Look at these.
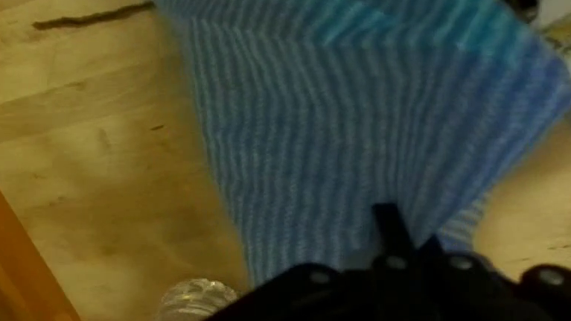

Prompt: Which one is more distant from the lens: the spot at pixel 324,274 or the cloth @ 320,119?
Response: The cloth @ 320,119.

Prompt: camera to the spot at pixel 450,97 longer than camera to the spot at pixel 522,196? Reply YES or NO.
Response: NO.

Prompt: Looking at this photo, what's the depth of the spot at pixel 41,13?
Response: 29.3 cm.

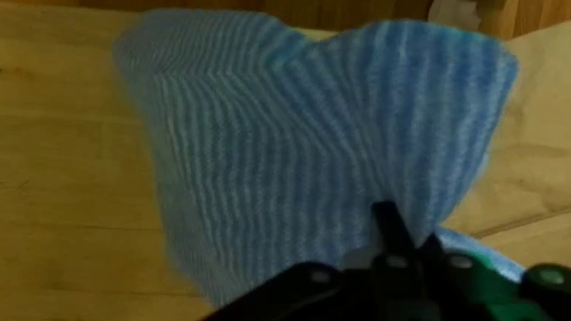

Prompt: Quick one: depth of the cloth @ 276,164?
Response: 18.1 cm.

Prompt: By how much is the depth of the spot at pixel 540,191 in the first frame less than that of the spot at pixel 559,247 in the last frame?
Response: 7.3 cm.

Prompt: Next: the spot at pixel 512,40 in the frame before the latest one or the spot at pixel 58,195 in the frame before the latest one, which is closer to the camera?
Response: The spot at pixel 512,40 in the frame before the latest one.

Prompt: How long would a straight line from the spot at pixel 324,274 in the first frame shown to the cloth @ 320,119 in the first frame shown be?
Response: 6.2 cm.

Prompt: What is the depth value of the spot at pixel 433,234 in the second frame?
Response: 14.5 cm.

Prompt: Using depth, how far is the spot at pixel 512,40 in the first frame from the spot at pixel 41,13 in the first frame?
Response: 24.4 cm.

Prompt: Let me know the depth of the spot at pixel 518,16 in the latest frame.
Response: 123.0 cm.

